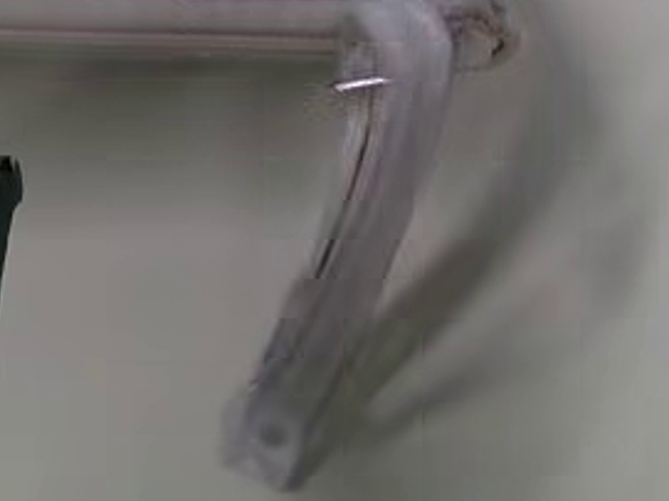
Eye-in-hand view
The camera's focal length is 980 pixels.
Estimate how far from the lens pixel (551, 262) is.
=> 156 millimetres
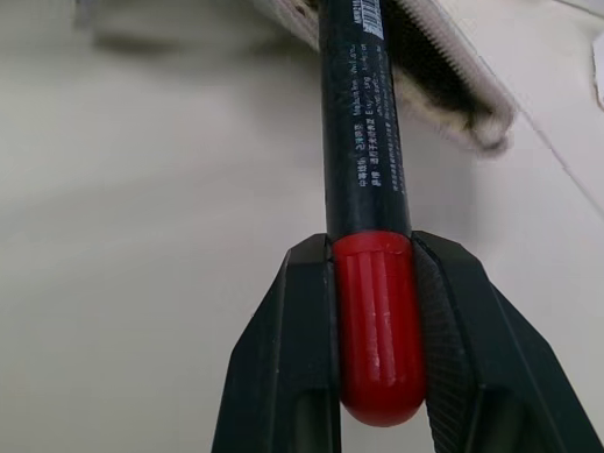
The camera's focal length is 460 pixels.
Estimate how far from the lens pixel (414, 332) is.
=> 74 millimetres
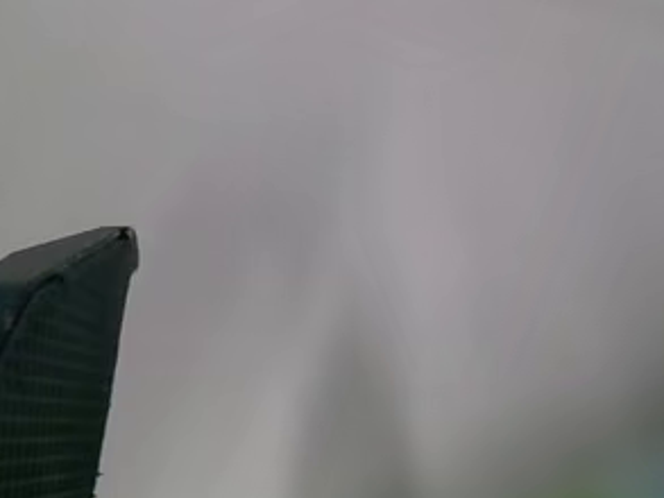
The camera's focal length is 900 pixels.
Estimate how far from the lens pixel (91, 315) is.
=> 87 millimetres
